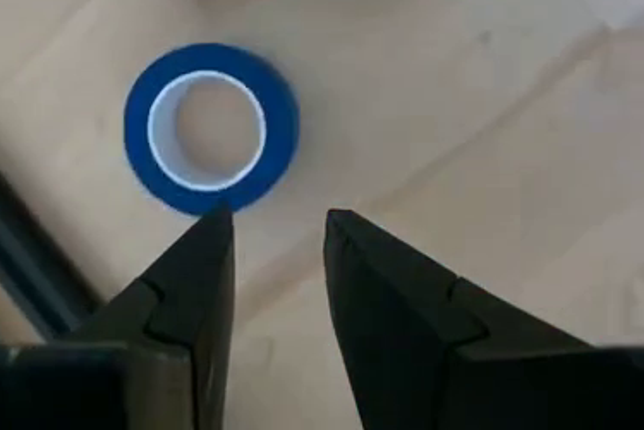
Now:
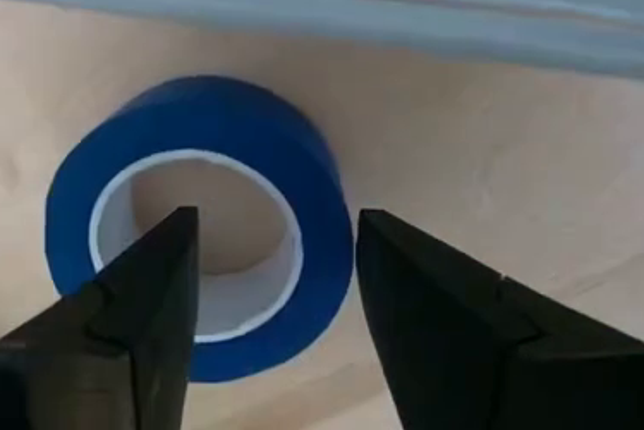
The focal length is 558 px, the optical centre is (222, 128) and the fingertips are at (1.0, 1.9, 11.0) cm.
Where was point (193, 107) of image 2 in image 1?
[202, 50]
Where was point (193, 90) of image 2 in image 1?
[202, 45]
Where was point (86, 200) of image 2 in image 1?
[144, 109]
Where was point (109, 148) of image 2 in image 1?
[155, 76]
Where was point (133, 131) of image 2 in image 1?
[168, 65]
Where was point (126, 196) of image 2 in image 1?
[169, 110]
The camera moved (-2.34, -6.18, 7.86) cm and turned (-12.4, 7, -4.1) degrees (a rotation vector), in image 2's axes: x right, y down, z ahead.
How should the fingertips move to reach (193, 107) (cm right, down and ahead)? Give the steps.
In image 1: (202, 50)
Lens distortion: small
With the camera's turn undone = (202, 50) rotated by (12.4, -7, 4.1) degrees = (140, -85)
Disparity in y = -85 - 107 = -192 px
Pixels from centre = -85 - 128 = -213 px
Depth = (focal length × move down - pixels from centre × move ahead) / disparity = (558 × (-6.18) - (-213) × 7.86) / (-192) = (-3448.44 - (-1674.18)) / (-192) = -1774.26 / (-192) = 9.2 cm
Right of the camera = (x - centre x) × depth / focal length = (193 - 222) × 9.2 / 558 = -0.5 cm
Down from the camera = (y - centre y) × depth / focal length = (107 - 128) × 9.2 / 558 = -0.3 cm
Offset = (right, down, depth) - fingertips = (-0.5, -0.3, 9.2) - (1.0, 1.9, 11.0) = (-1.5, -2.2, -1.8) cm
Is that point where the fingertips would close? no
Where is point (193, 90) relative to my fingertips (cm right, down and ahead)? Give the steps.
In image 1: (202, 45)
Lens distortion: small
With the camera's turn undone = (202, 45) rotated by (12.4, -7, 4.1) degrees = (141, -90)
Disparity in y = -90 - 90 = -180 px
Pixels from centre = -90 - 128 = -218 px
Depth = (focal length × move down - pixels from centre × move ahead) / disparity = (558 × (-6.18) - (-218) × 7.86) / (-180) = (-3448.44 - (-1713.48)) / (-180) = -1734.96 / (-180) = 9.6 cm
Right of the camera = (x - centre x) × depth / focal length = (193 - 222) × 9.6 / 558 = -0.5 cm
Down from the camera = (y - centre y) × depth / focal length = (90 - 128) × 9.6 / 558 = -0.7 cm
Offset = (right, down, depth) - fingertips = (-0.5, -0.7, 9.6) - (1.0, 1.9, 11.0) = (-1.5, -2.6, -1.4) cm
Is that point where the fingertips would close? no
